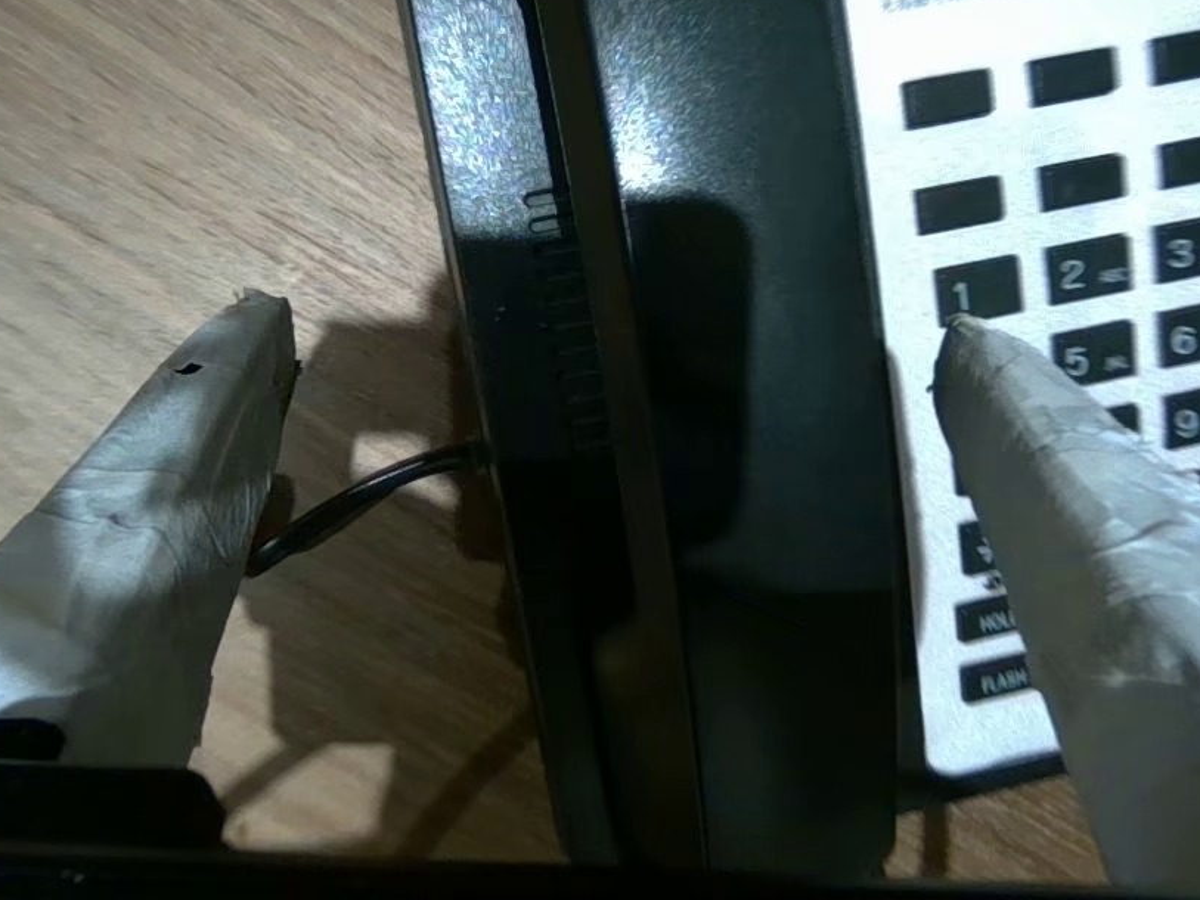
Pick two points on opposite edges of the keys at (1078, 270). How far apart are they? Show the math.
Real span ≈ 1.4 cm
Edges: (1048, 277), (1129, 260)
Apparent span = √((1129 − 1048)² + (277 − 260)²) = 83 px
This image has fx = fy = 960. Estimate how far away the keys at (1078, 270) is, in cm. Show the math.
Depth = focal length × real span / apparent span = 960 × 1.4 / 83 = 16.2 cm
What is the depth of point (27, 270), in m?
0.19
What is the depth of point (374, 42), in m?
0.20
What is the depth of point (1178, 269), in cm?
15.8
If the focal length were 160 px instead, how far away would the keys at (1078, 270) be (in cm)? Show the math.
Depth = focal length × real span / apparent span = 160 × 1.4 / 83 = 2.7 cm
